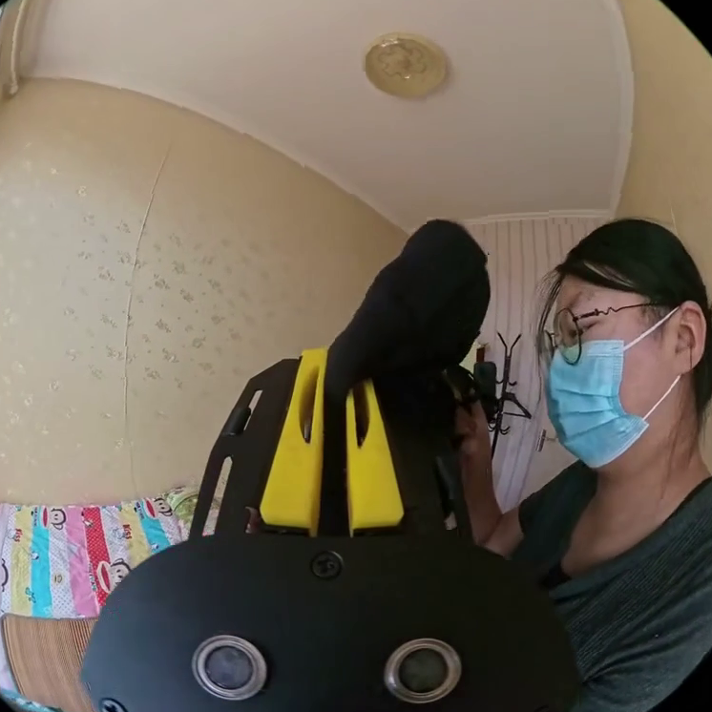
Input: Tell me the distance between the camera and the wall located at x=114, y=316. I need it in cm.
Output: Roughly 110.0 centimetres from the viewpoint.
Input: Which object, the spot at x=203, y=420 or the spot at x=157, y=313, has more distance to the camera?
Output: Looks like the spot at x=203, y=420.
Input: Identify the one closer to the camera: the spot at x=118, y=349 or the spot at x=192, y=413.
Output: The spot at x=118, y=349.
